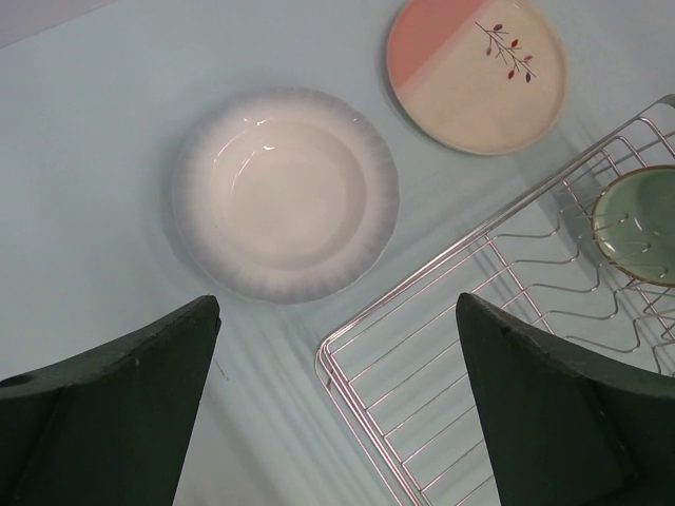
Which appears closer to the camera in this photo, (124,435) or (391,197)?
(124,435)

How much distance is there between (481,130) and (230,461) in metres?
0.42

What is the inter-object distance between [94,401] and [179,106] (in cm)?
39.9

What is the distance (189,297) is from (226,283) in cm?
4.7

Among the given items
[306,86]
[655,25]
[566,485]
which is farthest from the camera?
[655,25]

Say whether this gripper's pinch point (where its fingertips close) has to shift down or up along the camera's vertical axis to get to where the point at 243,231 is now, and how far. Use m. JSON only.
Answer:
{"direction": "up", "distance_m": 0.042}

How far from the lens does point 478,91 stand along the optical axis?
0.45m

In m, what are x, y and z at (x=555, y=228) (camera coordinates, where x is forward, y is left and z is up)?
(0.446, -0.233, 0.031)

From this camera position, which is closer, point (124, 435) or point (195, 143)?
point (124, 435)

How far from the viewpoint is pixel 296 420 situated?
0.39 m

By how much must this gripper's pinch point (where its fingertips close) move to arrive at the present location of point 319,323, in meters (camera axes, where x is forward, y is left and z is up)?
(0.252, 0.020, -0.047)

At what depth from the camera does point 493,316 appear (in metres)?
0.12

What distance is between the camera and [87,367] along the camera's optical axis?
8.4cm

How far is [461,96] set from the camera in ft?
1.47

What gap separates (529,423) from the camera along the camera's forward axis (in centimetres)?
9.3

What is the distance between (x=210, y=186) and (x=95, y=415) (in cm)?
33.7

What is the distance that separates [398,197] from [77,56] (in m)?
0.35

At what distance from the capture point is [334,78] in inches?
17.25

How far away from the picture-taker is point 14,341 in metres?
0.37

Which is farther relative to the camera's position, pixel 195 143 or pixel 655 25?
pixel 655 25

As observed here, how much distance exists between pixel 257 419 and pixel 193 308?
29.0cm

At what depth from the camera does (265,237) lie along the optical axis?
15.81 inches

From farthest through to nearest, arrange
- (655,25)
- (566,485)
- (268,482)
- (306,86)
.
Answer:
(655,25)
(306,86)
(268,482)
(566,485)

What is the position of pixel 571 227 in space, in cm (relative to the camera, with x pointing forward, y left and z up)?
(44.8, -25.2, 3.2)

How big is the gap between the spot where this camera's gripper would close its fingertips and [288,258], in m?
0.26

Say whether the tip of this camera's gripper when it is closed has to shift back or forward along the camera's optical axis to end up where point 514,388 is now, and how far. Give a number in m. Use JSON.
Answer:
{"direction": "back", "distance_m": 0.049}

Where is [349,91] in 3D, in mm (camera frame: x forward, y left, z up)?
(438, -9, 176)
